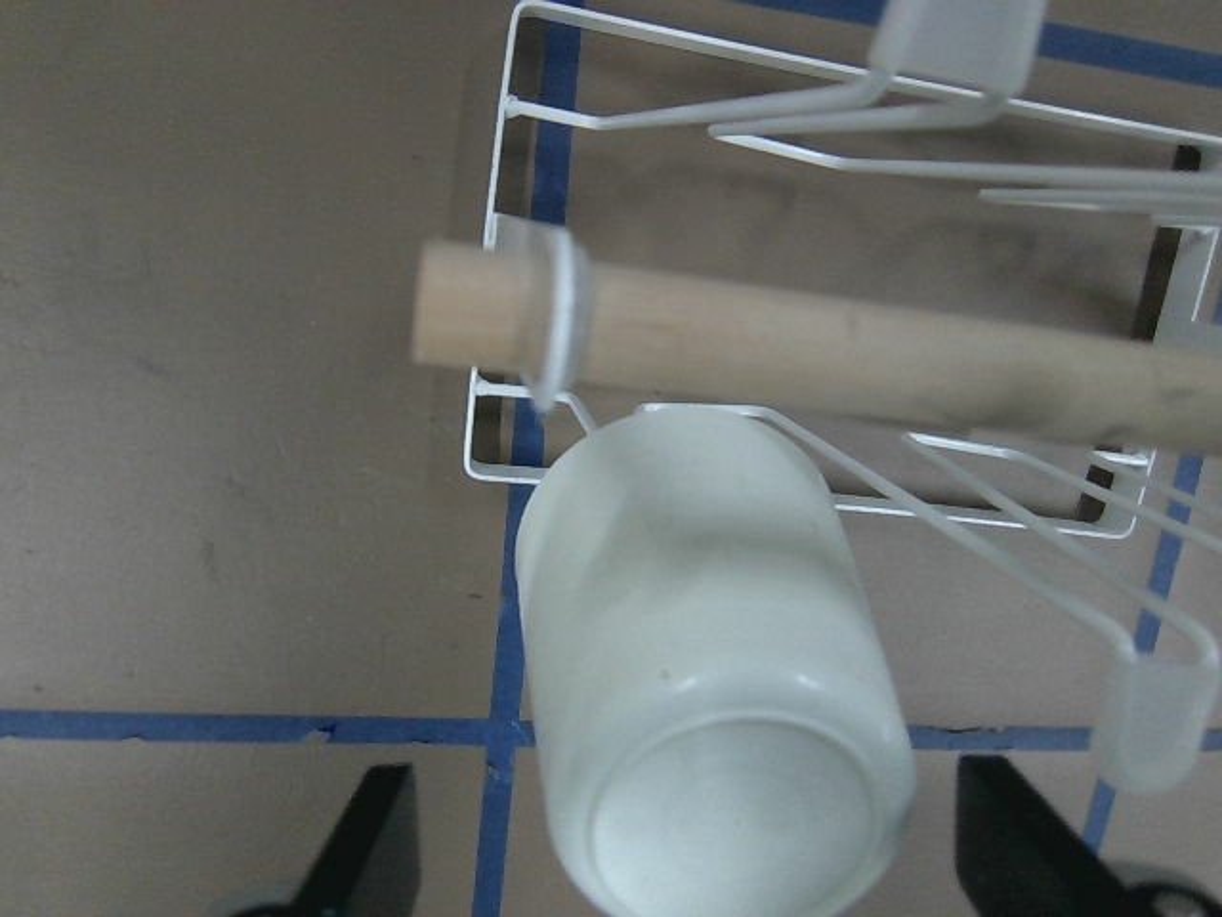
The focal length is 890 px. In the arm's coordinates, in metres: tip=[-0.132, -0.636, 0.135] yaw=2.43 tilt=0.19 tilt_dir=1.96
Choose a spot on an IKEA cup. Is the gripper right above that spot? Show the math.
IKEA cup: pixel (722, 736)
Where the gripper would land: (680, 778)
Gap right in the image ≈ 0.000 m
Gap up in the image ≈ 0.025 m
Image right, in the arm's axes = (cos(yaw), sin(yaw)) = (cos(2.43), sin(2.43)) = (-0.757, 0.653)
Image up, in the arm's axes = (-sin(yaw), cos(yaw)) = (-0.653, -0.757)
Move = gap right × image right + gap up × image up = 0.000 × (-0.757, 0.653) + 0.025 × (-0.653, -0.757) = (-0.016, -0.019) m
New position = tip + move = (-0.132, -0.636) + (-0.016, -0.019) = (-0.148, -0.655) m
Distance to move = √((-0.016)² + (-0.019)²) = 0.025 m
Lined up (within 0.02 m)? 0.025 ≥ 0.02, so no
